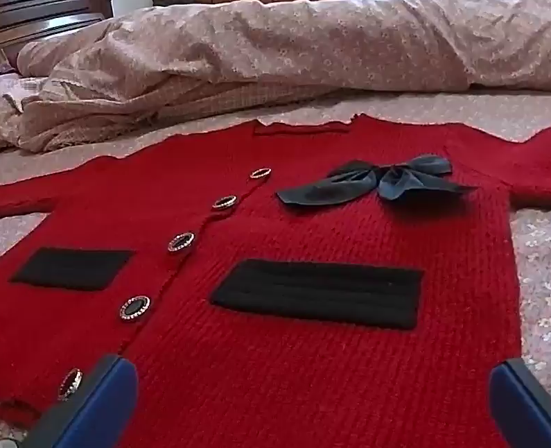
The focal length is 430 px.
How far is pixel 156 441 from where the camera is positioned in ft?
0.551

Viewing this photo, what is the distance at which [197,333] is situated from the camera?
226 mm

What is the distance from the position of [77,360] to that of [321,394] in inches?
5.55

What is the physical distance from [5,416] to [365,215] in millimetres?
278

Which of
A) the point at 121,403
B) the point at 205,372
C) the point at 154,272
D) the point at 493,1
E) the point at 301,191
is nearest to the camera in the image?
the point at 121,403

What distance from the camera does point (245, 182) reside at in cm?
41.1

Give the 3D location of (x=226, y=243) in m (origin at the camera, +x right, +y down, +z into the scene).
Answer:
(-0.035, 0.014, 0.304)

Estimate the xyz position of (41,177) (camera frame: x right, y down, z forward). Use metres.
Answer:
(-0.357, -0.073, 0.576)

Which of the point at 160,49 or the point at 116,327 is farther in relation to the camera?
the point at 160,49

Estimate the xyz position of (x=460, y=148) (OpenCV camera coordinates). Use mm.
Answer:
(183, -76, 390)

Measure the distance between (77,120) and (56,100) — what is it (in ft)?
0.215

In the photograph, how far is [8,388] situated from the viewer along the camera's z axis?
203 millimetres

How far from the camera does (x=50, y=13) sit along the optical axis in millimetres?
1609

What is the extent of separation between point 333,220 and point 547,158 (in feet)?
0.704

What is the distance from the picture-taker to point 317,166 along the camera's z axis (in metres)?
0.423

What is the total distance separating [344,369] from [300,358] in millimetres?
23

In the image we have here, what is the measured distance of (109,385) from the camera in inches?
3.62

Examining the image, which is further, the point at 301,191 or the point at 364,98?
the point at 364,98

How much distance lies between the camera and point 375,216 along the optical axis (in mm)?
305

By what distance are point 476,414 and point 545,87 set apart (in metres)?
0.635

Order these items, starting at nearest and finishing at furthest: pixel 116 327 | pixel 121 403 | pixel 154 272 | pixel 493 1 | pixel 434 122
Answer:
pixel 121 403 → pixel 116 327 → pixel 154 272 → pixel 434 122 → pixel 493 1

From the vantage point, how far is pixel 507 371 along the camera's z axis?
0.089 metres

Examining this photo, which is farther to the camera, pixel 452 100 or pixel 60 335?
pixel 452 100
